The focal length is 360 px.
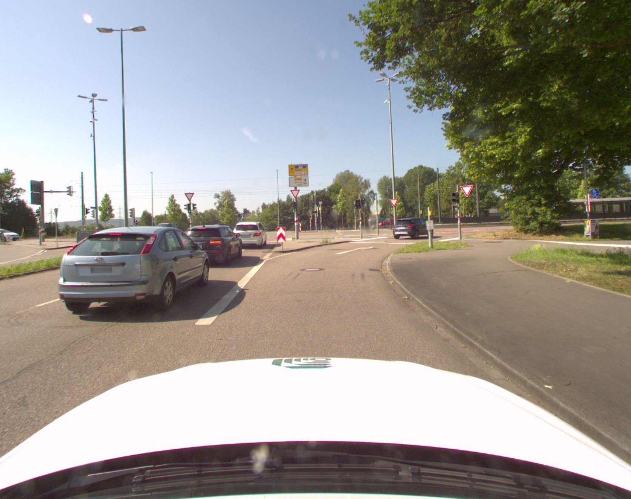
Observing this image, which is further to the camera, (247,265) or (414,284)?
(247,265)

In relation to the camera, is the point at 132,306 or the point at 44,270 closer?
the point at 132,306

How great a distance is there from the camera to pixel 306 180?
1191 inches

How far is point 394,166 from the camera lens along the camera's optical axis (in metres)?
32.9

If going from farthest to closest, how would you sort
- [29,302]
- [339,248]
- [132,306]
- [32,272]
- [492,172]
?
[492,172] → [339,248] → [32,272] → [29,302] → [132,306]

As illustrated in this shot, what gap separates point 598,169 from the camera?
26.8m

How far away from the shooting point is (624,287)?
6.56m

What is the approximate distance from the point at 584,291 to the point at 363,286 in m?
4.01

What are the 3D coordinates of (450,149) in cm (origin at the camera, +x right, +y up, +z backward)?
(443, 326, -1205)

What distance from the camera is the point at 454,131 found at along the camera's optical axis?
11774 millimetres

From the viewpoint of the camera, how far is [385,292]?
7.79 metres

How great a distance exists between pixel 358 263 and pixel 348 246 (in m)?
8.80

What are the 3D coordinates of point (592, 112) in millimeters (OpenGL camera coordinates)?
(7873, 3868, -10564)

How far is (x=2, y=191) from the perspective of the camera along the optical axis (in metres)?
66.1

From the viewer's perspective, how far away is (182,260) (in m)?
7.15

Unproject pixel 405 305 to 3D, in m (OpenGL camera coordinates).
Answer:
(1.56, -0.96, -6.60)

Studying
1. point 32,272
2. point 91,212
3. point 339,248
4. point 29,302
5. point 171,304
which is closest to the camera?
point 171,304

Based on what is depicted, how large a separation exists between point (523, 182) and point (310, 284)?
77.2ft

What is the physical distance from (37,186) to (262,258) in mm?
33551

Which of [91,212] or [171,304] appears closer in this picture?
[171,304]

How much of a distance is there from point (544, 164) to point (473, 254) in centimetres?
1390

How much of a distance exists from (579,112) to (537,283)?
613cm

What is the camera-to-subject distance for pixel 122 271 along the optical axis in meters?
5.67
